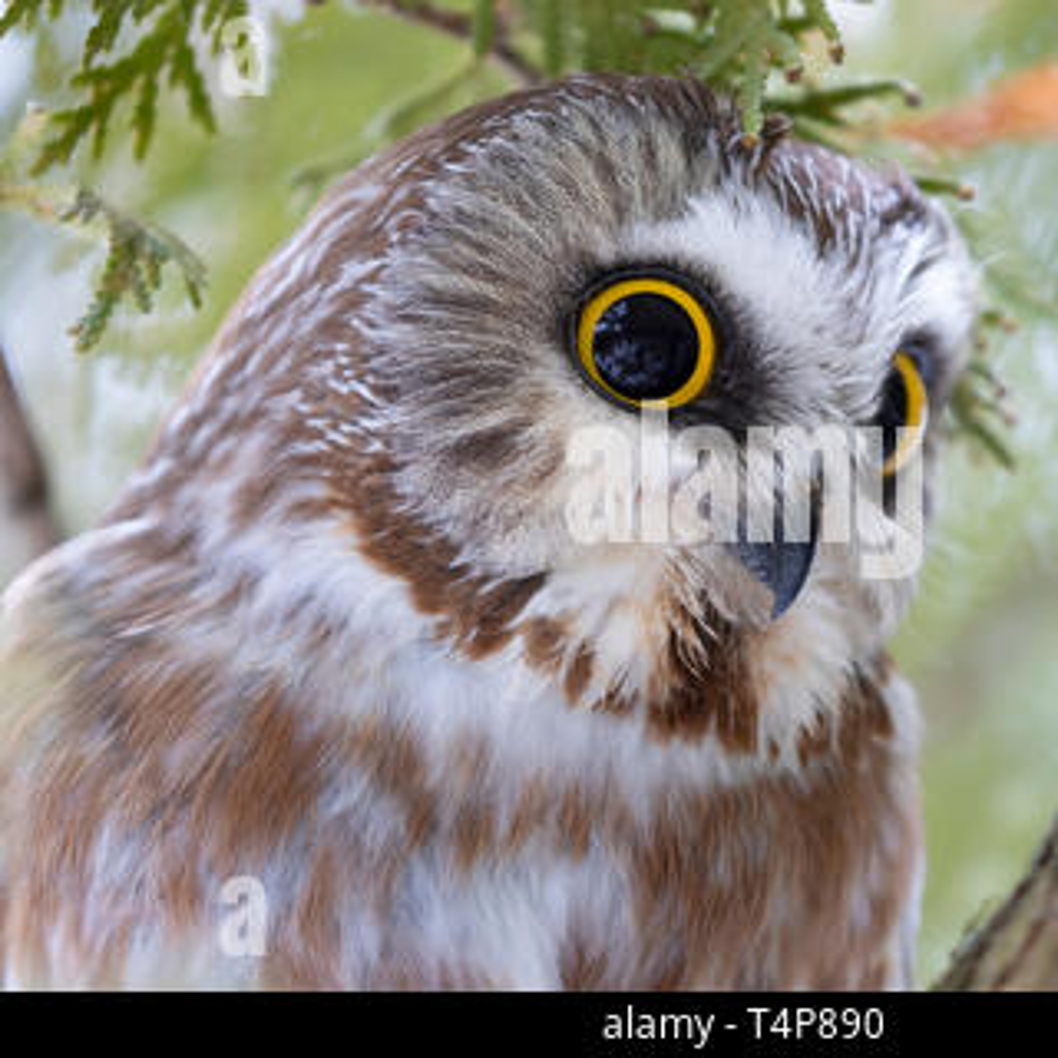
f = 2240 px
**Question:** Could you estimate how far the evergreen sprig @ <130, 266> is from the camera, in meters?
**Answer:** 0.202

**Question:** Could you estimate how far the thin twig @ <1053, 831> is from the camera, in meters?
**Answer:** 0.211

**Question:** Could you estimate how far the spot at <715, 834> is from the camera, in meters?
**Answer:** 0.222

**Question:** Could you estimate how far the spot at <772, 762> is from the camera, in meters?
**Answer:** 0.225

